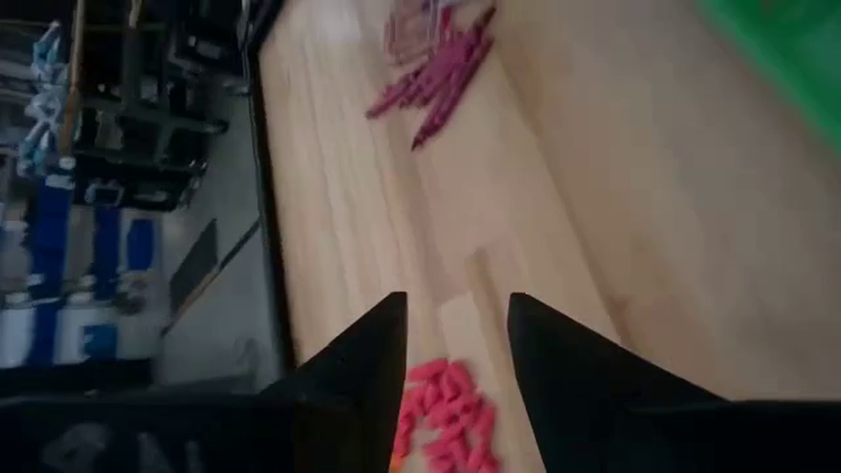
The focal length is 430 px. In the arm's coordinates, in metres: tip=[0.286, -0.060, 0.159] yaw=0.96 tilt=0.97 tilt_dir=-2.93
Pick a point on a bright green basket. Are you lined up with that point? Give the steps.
Bright green basket: at (783, 30)
Spot straight below the gripper: (677, 330)
Gap right in the picture ≈ 0.067 m
Gap up in the picture ≈ 0.132 m
Picture right, in the arm's axes = (cos(yaw), sin(yaw)) = (cos(0.96), sin(0.96)) = (0.574, 0.819)
Picture up, in the arm's axes = (-sin(yaw), cos(yaw)) = (-0.819, 0.574)
Move = gap right × picture right + gap up × picture up = 0.067 × (0.574, 0.819) + 0.132 × (-0.819, 0.574) = (-0.070, 0.131) m
New position = tip + move = (0.286, -0.060) + (-0.070, 0.131) = (0.216, 0.071) m
Distance to move = √((-0.070)² + 0.131²) = 0.149 m
Lined up (within 0.02 m)? 0.149 ≥ 0.02, so no
